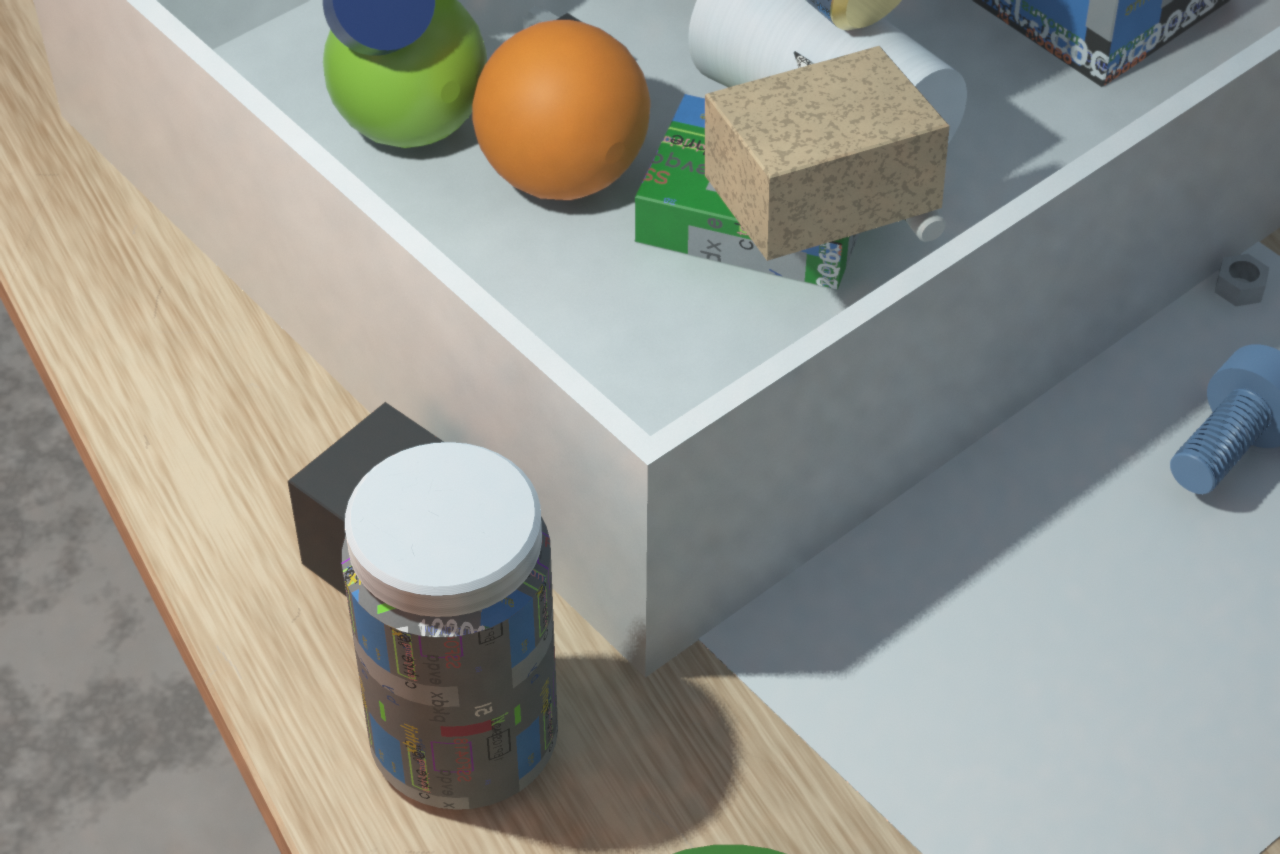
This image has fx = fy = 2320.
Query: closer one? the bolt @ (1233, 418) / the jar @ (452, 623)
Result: jar
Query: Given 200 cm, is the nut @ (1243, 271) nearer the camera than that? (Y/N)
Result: Y
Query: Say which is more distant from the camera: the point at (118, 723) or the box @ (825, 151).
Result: point at (118, 723)
